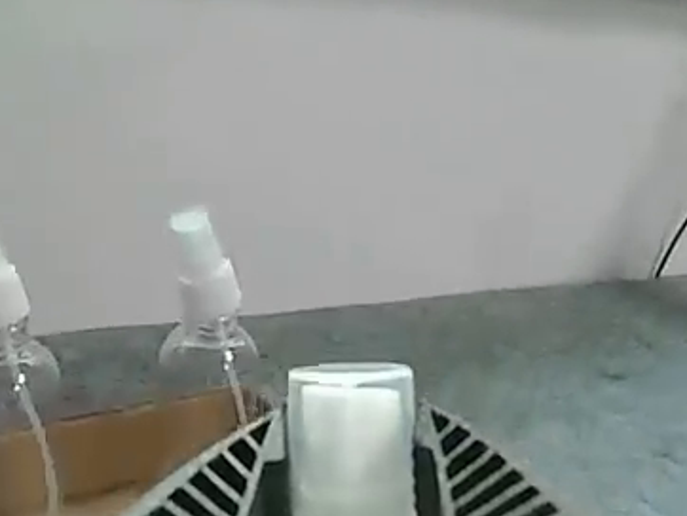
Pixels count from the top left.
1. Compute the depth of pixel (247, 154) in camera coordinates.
51.7 cm.
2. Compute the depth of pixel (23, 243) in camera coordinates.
48.0 cm.
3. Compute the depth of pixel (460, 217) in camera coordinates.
61.1 cm.
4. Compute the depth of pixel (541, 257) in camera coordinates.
66.5 cm.
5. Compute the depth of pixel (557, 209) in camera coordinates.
65.0 cm.
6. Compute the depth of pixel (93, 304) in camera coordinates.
51.3 cm.
